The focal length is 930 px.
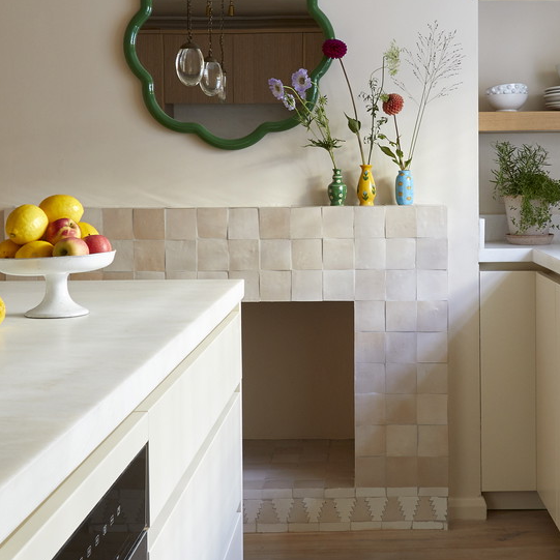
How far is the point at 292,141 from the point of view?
321 cm

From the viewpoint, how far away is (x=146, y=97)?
3193mm

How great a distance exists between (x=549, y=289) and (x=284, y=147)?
40.4 inches

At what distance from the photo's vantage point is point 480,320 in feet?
10.4

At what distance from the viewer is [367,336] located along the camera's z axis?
10.4ft

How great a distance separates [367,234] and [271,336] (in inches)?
32.1

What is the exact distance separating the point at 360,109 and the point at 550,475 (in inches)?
53.8

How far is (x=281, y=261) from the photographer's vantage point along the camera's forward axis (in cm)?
314

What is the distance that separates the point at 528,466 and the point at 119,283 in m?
1.69

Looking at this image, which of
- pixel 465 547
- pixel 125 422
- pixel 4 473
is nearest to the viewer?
pixel 4 473

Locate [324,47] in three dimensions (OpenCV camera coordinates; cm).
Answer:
(15, -77, 305)

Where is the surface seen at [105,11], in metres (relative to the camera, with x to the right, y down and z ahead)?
(-0.59, -0.92, 3.21)

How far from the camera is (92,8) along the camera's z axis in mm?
3216

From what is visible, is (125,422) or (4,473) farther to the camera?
(125,422)

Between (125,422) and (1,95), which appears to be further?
(1,95)

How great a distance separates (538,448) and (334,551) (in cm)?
77

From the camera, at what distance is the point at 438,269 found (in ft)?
10.2

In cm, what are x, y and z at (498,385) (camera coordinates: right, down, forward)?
(76, 37, 318)

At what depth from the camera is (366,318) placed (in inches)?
124

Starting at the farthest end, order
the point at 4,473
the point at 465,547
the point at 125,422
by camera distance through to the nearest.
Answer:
1. the point at 465,547
2. the point at 125,422
3. the point at 4,473

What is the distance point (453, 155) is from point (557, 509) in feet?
3.98

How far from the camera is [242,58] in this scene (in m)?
3.20

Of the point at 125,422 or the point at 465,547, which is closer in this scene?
the point at 125,422
